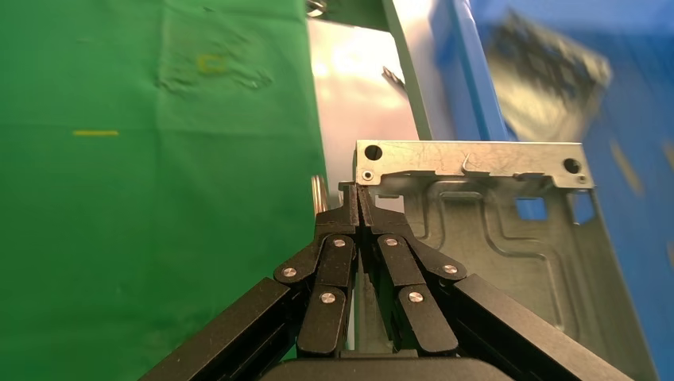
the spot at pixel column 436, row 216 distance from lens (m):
0.166
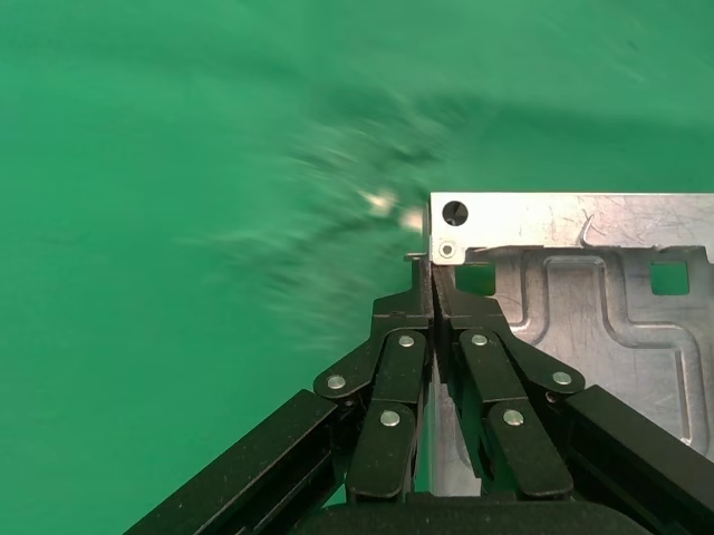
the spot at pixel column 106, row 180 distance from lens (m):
0.161
